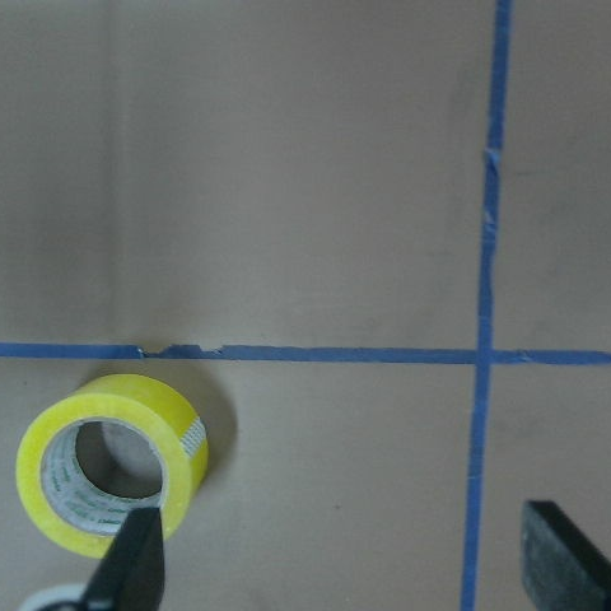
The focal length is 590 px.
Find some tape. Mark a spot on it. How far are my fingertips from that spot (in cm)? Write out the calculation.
Where the fingertips would meet: at (339, 522), depth ~ 16.0 cm
Tape: at (80, 516), depth ~ 39.1 cm
Ahead = object depth - fingertip depth = 39.1 - 16.0 = 23.1 cm
Right of the fingertips ~ -15.6 cm
Down from the fingertips ~ 8.3 cm
Total distance = sqrt(ahead**2 + right**2 + down**2) = sqrt(23.1**2 + (-15.6)**2 + 8.3**2) = 29.1 cm
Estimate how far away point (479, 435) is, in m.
0.398
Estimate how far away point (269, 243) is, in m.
0.389
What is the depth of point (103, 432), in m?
0.418
